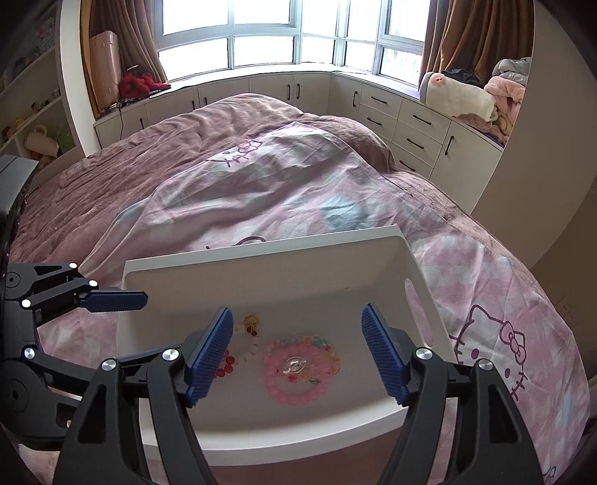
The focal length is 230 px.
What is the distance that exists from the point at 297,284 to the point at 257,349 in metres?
0.09

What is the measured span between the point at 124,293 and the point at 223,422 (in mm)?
169

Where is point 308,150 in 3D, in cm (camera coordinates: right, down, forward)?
(1.9, -19.6, 43.3)

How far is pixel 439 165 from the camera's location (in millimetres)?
1110

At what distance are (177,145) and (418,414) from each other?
2.421 ft

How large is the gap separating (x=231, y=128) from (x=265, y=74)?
1.05m

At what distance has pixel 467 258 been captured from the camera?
323 mm

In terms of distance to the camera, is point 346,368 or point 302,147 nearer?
point 346,368

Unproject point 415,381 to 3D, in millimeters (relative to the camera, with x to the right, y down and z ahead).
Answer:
(41, 47, 63)

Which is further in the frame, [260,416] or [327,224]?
[327,224]

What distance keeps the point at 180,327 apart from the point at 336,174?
0.36 m

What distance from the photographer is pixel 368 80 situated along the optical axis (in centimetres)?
123.4

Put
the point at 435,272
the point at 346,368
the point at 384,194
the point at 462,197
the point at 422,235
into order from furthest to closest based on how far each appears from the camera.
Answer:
1. the point at 462,197
2. the point at 384,194
3. the point at 422,235
4. the point at 435,272
5. the point at 346,368

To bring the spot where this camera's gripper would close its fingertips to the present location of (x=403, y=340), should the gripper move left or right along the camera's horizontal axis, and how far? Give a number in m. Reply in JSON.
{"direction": "right", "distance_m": 0.045}

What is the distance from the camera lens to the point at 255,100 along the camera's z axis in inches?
29.79

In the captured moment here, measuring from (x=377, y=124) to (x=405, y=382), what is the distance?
1.67 m

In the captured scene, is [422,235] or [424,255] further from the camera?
[422,235]

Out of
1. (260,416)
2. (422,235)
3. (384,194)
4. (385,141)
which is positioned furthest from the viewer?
(385,141)

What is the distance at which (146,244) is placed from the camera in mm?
288

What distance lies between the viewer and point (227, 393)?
207mm

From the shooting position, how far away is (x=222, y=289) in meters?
0.23

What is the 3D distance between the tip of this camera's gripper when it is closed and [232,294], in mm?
141

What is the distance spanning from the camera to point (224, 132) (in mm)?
588

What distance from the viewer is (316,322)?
26.5 cm

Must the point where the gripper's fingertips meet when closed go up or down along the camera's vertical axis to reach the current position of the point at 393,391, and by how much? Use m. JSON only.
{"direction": "down", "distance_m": 0.018}

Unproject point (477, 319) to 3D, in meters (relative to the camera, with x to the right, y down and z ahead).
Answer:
(0.262, 0.104, 0.248)

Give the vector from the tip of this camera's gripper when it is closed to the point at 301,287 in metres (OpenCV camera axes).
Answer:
(0.002, 0.008, 0.135)
